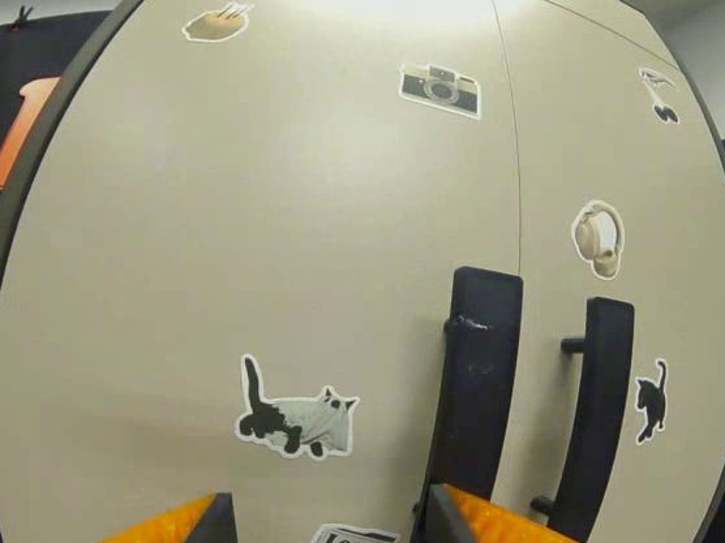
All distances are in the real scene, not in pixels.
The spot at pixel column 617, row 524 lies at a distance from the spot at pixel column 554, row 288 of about 19 cm.
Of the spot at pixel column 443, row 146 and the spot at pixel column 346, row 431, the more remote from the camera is the spot at pixel column 443, row 146.
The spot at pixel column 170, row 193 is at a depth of 18 cm.
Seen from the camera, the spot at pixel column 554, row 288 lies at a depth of 21 cm.
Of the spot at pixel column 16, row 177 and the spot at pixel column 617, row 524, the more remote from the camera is the spot at pixel column 617, row 524.
